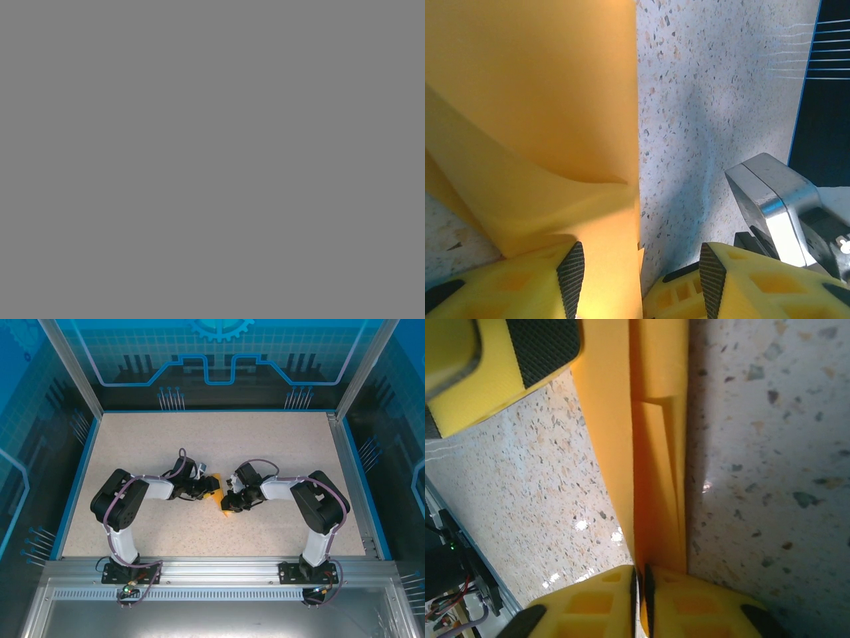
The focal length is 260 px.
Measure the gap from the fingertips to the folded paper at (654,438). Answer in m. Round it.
0.05
